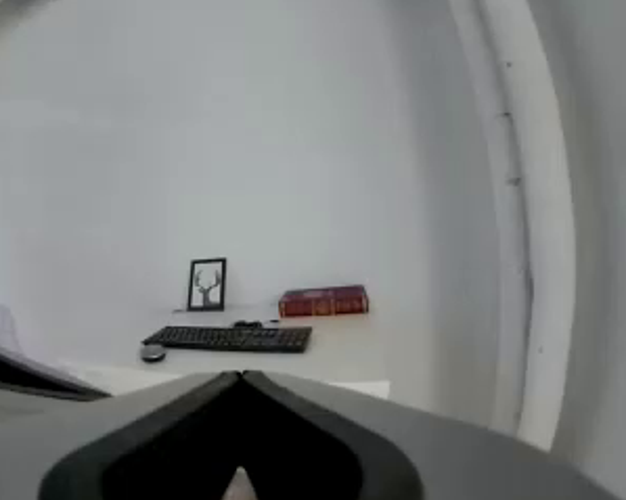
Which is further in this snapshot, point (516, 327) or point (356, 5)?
point (356, 5)

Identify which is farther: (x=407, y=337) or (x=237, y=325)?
(x=407, y=337)

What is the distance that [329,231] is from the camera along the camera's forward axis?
1.137 metres

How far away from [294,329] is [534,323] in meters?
0.577

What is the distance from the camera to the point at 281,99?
1.113 meters

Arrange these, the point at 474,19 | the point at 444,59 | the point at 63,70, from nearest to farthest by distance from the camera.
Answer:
the point at 474,19
the point at 444,59
the point at 63,70

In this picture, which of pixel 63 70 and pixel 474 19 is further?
pixel 63 70

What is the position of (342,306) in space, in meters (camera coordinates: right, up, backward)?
(0.090, -0.171, -0.968)

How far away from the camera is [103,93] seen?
46.85 inches

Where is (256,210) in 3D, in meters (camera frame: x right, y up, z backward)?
(-0.209, 0.148, -1.158)

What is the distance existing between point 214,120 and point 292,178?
401 millimetres

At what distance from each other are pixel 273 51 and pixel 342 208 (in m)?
0.676

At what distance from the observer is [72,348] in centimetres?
131.3

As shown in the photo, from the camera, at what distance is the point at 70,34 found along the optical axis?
1.191 meters

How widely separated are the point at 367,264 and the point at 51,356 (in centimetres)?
170.8

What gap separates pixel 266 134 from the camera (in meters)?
1.130

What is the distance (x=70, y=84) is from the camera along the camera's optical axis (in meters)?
1.208

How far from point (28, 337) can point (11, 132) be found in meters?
1.257

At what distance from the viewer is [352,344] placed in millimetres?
737

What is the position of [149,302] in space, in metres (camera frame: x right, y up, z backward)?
(-0.691, -0.237, -1.233)

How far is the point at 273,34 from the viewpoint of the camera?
1.091 metres

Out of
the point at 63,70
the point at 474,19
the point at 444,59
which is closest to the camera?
the point at 474,19

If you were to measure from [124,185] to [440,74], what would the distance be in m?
1.357
